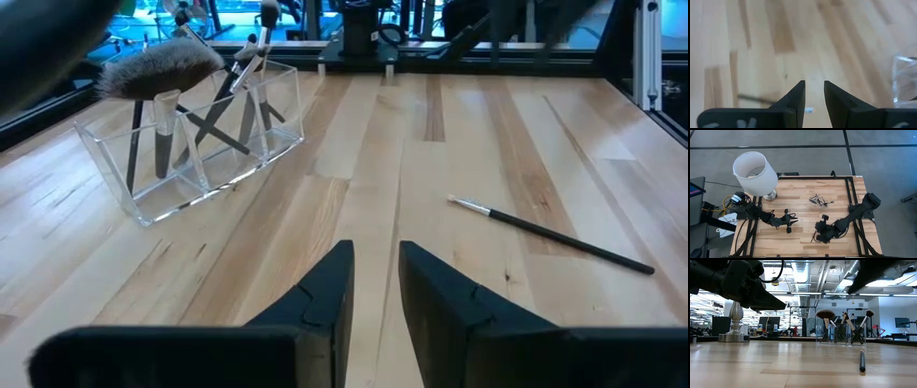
**Quick one: fingertip distance to the little seen at <560, 238>?**
20.3 cm

